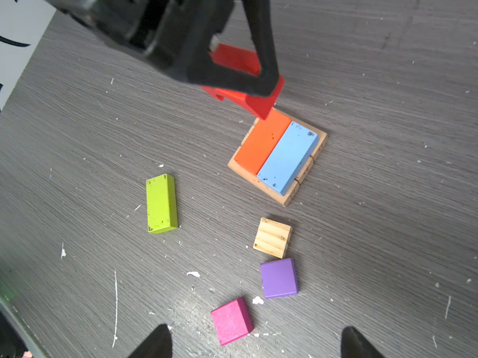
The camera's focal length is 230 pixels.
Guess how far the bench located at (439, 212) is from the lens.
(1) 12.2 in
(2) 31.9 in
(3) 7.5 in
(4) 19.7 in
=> (3)
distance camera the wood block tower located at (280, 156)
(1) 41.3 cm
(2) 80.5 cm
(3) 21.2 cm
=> (3)
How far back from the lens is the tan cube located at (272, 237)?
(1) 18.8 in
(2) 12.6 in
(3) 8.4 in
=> (3)
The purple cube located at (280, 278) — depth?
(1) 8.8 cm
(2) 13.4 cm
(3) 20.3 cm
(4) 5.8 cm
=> (3)
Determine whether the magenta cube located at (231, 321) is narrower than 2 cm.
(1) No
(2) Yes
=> (1)
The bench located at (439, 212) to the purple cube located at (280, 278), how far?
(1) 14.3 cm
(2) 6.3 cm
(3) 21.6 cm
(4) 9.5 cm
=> (1)
